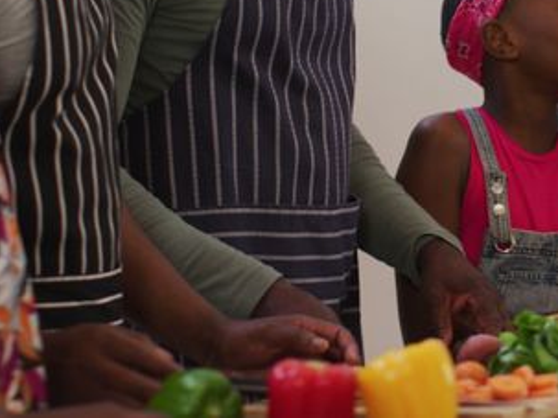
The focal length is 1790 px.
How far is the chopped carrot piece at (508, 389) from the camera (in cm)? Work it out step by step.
Opposite edges: (488, 387), (528, 387)
True size ≈ 3.7 cm
Apparent size = 528 - 488 = 40 px
Distance from the camera = focal length * true size / apparent size = 1790 * 3.7 / 40 = 165.6 cm
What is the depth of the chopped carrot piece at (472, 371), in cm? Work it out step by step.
Opposite edges: (455, 369), (489, 373)
True size ≈ 3.4 cm
Apparent size = sqrt((489 - 455)^2 + (373 - 369)^2) = 34 px
Distance from the camera = focal length * true size / apparent size = 1790 * 3.4 / 34 = 179.0 cm
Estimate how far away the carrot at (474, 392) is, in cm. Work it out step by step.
Opposite edges: (457, 391), (492, 391)
True size ≈ 3.3 cm
Apparent size = 492 - 457 = 35 px
Distance from the camera = focal length * true size / apparent size = 1790 * 3.3 / 35 = 168.8 cm
